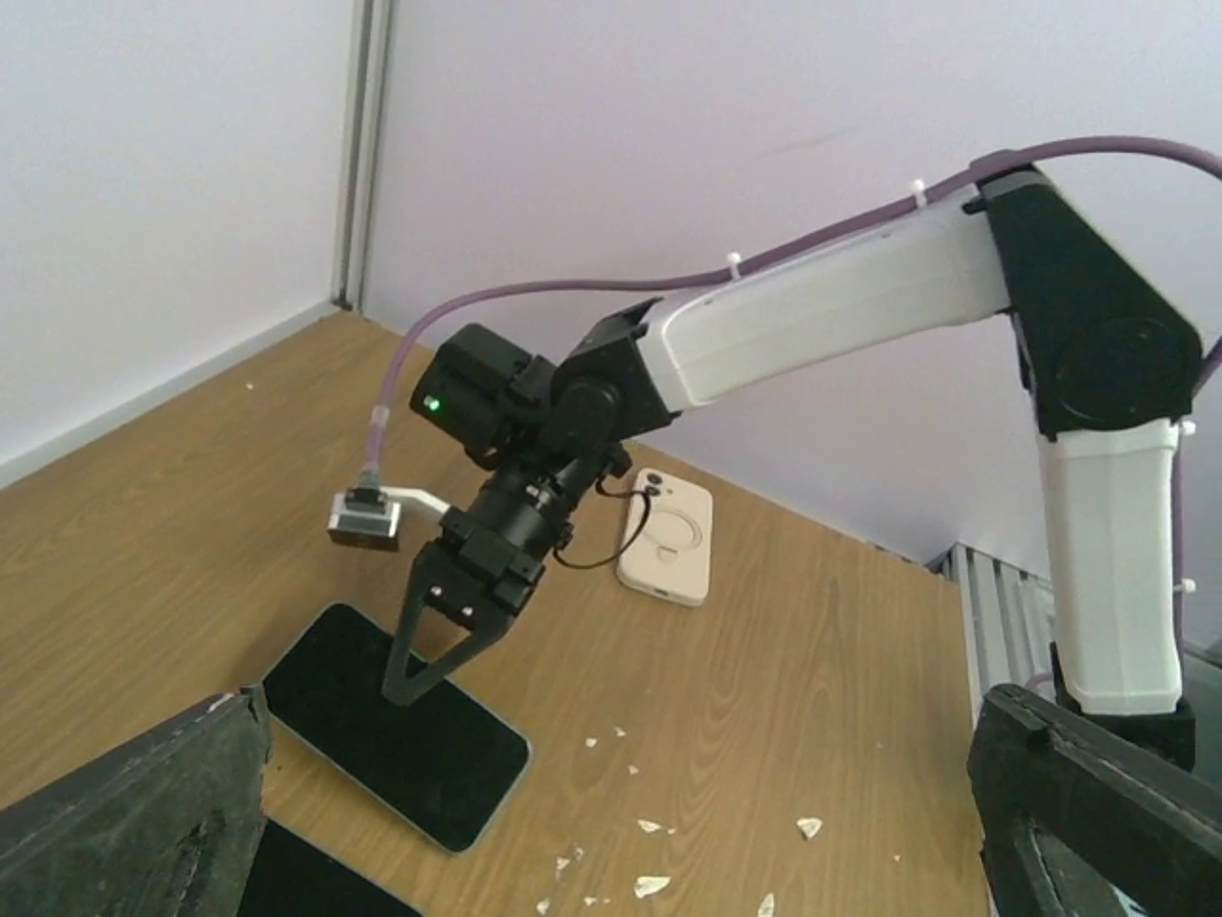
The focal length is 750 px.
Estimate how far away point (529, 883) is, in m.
0.40
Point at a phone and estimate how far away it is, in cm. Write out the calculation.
Position in the image: (440, 759)
Endpoints: (293, 648), (500, 804)
Size in pixels = √((500 − 293)² + (804 − 648)²) = 259 px
Physical size ≈ 14.9 cm
Depth = focal length × physical size / size in pixels = 750 × 14.9 / 259 = 43.1 cm
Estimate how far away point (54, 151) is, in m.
0.47
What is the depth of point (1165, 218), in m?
0.58
